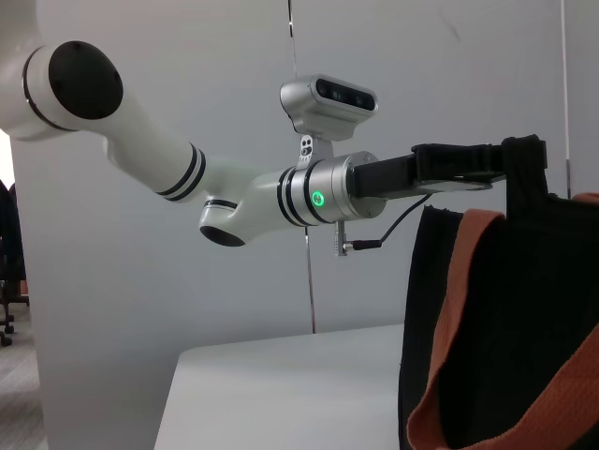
Prompt: Point x=178, y=260 is how far from the camera in metres?
Response: 0.852 meters

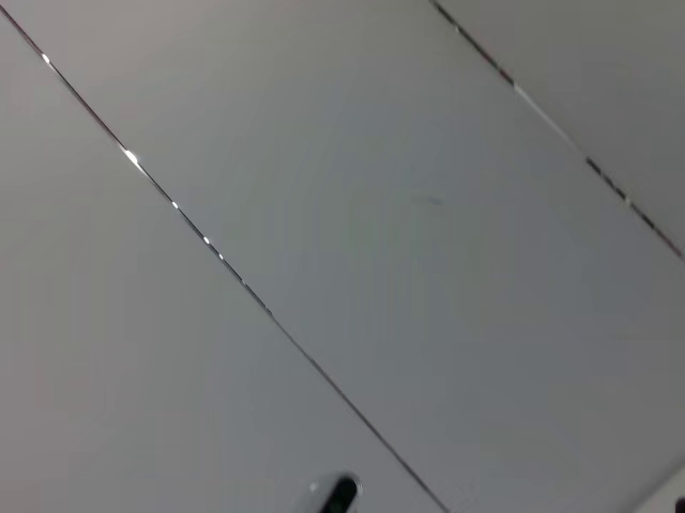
Prompt: Point x=57, y=88 is how far from the camera in metres?
Response: 0.825 meters

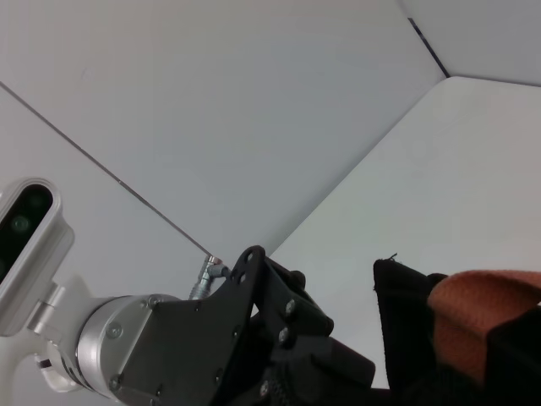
Prompt: Point x=461, y=23 is how far from the camera in metres?
Response: 0.660 meters

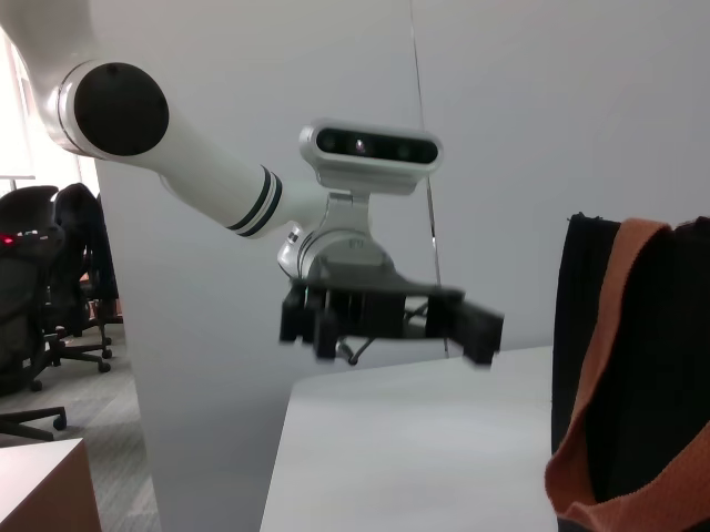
Prompt: Point x=246, y=58 is how far from the camera in metres?
Response: 0.831 meters

